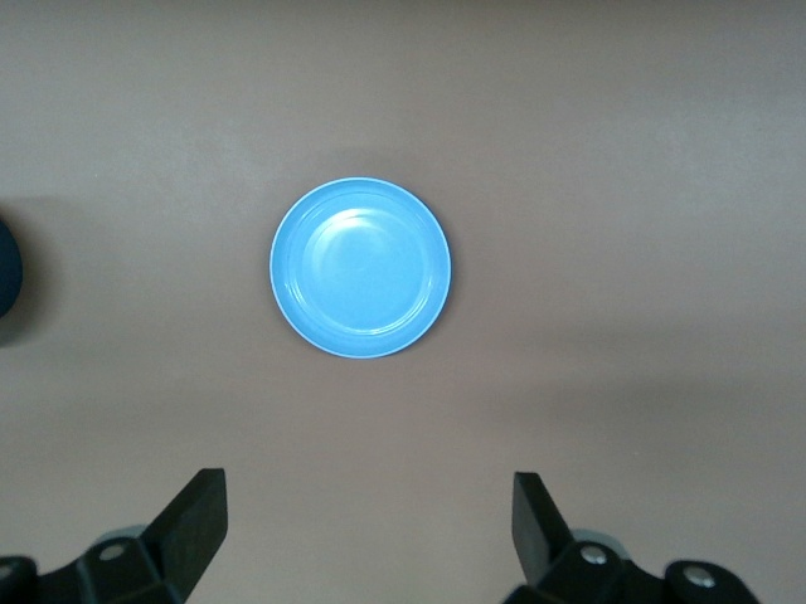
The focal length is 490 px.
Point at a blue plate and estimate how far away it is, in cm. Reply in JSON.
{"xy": [360, 269], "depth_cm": 54.7}
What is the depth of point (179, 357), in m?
0.580
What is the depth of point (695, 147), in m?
0.522
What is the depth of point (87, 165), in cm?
55.3
